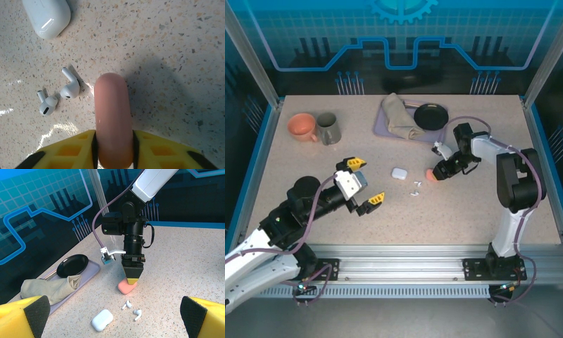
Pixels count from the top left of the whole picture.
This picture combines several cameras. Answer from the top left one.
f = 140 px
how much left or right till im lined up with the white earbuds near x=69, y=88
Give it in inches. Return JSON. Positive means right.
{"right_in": -1.6}

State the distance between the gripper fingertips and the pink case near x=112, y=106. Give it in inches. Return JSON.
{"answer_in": 1.1}

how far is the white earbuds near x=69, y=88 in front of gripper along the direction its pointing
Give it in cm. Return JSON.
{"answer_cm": 4.6}

